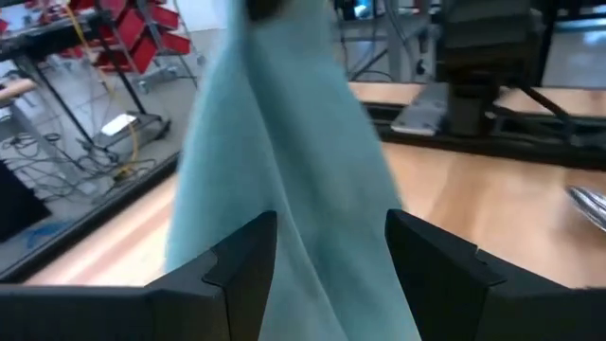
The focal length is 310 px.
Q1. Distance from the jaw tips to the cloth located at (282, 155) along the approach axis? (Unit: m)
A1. About 0.017 m.

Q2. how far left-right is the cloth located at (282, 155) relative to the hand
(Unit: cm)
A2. 1.9 cm to the left.

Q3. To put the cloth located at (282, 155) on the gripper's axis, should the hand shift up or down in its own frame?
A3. Up.

